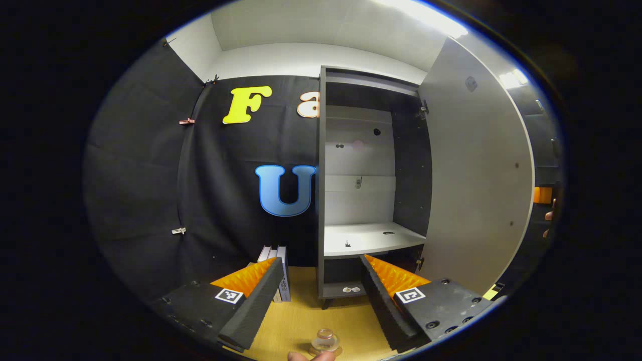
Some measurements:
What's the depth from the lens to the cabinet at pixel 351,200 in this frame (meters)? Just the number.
0.692

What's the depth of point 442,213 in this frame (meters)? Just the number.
0.365

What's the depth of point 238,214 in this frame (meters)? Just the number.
0.789

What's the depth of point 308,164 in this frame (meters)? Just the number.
0.850

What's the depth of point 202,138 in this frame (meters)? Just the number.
0.736

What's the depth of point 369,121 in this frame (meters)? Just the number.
0.708

